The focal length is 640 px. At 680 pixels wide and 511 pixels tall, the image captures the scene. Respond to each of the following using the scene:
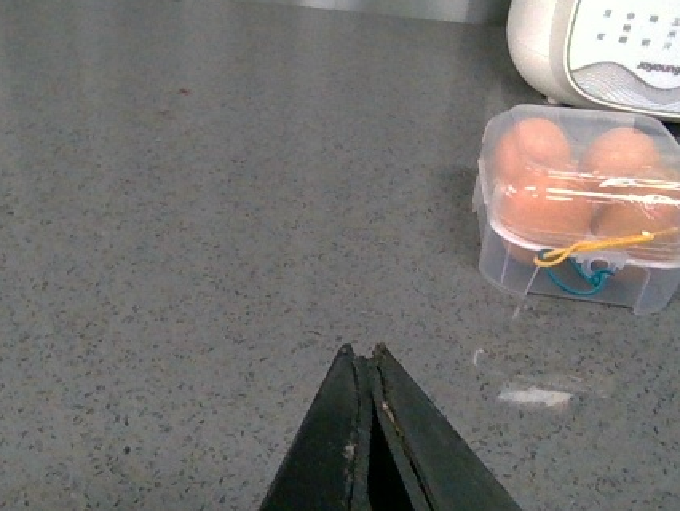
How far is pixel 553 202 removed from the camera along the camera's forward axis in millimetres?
310

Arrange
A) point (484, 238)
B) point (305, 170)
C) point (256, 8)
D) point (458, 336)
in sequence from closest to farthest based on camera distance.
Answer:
point (458, 336) → point (484, 238) → point (305, 170) → point (256, 8)

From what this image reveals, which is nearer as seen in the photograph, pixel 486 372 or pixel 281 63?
pixel 486 372

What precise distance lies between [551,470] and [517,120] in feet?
0.618

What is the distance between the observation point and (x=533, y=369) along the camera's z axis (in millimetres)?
292

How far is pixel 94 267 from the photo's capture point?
1.052 feet

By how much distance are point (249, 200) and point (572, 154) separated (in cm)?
18.2

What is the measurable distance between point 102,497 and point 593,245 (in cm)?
23.7

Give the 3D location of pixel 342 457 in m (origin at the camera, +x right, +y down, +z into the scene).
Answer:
(0.000, 0.023, 0.074)

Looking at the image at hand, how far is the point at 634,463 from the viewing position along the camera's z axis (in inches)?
10.08

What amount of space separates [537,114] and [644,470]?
7.52 inches

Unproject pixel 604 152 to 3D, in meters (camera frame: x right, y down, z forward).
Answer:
(0.130, -0.051, 0.323)

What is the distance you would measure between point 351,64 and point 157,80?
0.183 meters

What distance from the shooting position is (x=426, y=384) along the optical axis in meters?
0.279

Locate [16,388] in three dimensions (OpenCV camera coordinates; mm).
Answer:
(-133, 55, 254)

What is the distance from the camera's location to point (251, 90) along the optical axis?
0.527 meters

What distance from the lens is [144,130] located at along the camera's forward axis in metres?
0.450

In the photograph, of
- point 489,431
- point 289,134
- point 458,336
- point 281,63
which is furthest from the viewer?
point 281,63

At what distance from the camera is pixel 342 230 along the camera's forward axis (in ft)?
1.207

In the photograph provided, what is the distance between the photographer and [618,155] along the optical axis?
0.320 m

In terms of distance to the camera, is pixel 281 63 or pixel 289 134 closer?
pixel 289 134

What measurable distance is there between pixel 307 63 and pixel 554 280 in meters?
0.372
